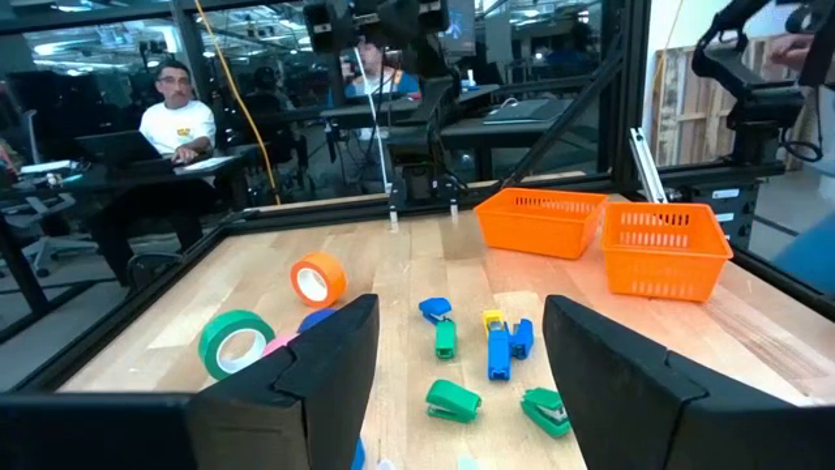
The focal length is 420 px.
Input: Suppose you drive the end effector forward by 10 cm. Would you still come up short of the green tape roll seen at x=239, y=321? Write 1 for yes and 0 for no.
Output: 1
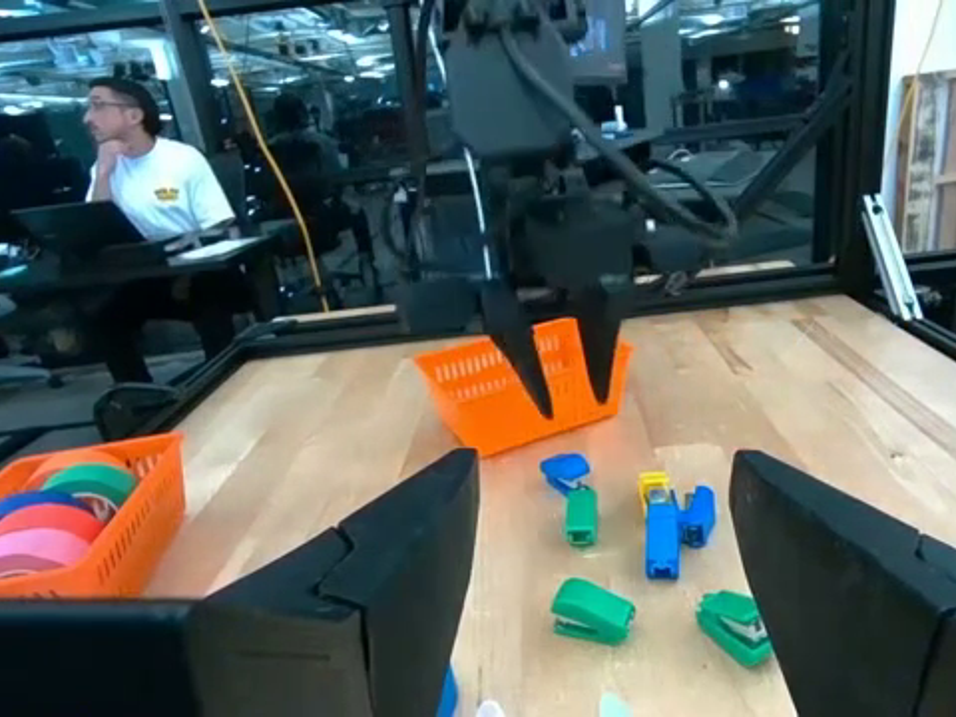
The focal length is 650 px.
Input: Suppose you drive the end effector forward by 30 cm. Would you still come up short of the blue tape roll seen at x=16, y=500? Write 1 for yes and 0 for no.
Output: 0
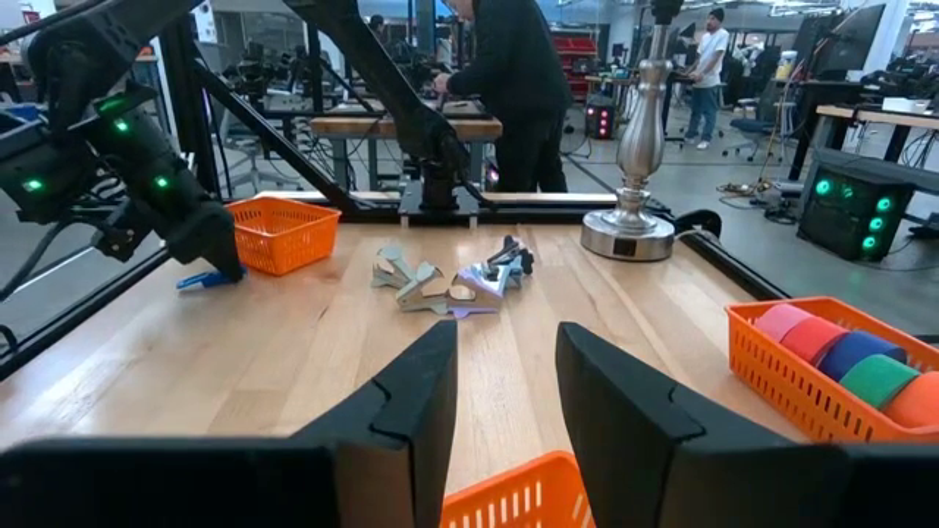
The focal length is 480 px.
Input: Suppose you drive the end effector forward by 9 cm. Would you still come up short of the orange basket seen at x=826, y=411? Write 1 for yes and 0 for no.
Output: 1
